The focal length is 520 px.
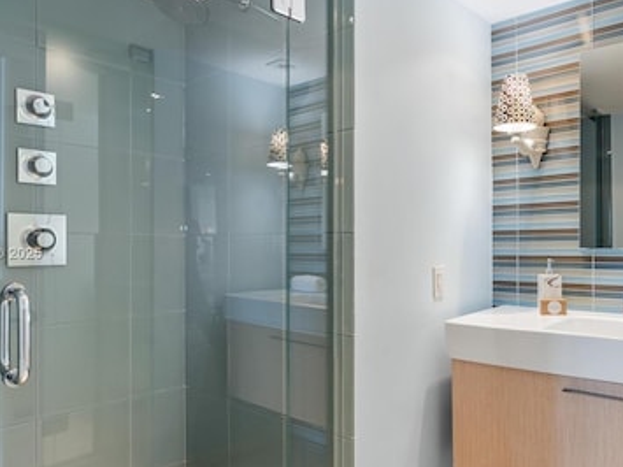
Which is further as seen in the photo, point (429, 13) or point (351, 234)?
point (429, 13)

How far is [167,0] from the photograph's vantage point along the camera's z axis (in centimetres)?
182

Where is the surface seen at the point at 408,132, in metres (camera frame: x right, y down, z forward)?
(0.36, -0.37, 1.89)

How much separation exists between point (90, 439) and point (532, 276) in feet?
6.07

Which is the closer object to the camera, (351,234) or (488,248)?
(351,234)

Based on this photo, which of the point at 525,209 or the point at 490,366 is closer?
the point at 490,366

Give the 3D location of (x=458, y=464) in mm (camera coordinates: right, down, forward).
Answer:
(557, 868, 1854)

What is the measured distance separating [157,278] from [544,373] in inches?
55.3

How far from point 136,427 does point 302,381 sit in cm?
69

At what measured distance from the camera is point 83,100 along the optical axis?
1.82 meters

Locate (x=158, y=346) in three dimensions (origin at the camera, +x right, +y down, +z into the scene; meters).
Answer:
(-0.54, 0.42, 1.97)

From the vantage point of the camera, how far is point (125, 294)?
76.9 inches

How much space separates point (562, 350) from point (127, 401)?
5.04 feet

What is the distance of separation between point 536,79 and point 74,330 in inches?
82.0

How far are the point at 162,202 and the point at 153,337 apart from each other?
493 mm

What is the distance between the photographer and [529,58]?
223 cm

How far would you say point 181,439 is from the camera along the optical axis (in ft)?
6.44

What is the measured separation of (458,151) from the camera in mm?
2138

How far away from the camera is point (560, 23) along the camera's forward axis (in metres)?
2.13

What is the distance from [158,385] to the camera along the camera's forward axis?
6.47 ft

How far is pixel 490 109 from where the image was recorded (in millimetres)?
2346
